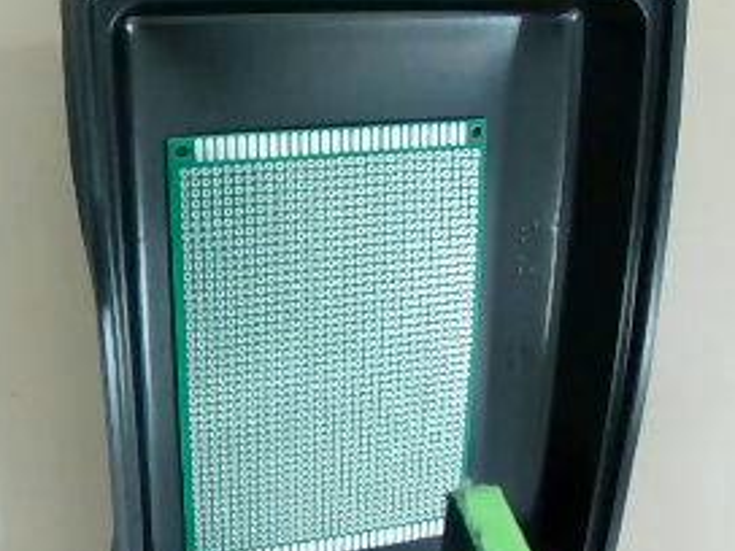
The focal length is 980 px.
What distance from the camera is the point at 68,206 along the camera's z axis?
0.701 feet

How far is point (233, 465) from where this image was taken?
0.811 ft

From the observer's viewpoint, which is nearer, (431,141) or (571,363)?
(431,141)

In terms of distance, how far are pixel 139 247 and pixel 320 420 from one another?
0.069m

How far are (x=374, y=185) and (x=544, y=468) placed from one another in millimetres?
102

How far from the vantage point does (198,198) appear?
221 mm

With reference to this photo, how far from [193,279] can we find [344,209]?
4.0 cm

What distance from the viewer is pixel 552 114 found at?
246 mm

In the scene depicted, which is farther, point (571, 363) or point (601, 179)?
point (571, 363)

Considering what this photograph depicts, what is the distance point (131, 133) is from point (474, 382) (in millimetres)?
116

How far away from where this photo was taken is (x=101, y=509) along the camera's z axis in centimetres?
24.1

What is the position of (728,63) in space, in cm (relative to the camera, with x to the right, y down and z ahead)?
(10.6, -5.9, 26.5)

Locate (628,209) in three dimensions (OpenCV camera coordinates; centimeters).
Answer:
(6.4, -1.5, 23.2)

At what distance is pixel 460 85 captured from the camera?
23.5 cm

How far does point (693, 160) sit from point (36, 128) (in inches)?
7.08

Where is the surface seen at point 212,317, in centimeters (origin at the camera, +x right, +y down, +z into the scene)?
(-3.7, 1.0, 23.2)

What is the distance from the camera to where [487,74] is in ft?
0.774

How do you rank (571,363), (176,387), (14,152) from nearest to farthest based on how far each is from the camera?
(14,152) → (176,387) → (571,363)

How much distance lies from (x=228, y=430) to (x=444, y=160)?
0.087 metres

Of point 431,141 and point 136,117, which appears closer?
point 136,117

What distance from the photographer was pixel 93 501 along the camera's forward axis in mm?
239

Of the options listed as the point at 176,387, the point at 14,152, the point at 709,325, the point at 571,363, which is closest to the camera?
the point at 14,152

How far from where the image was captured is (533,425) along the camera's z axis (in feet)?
0.899
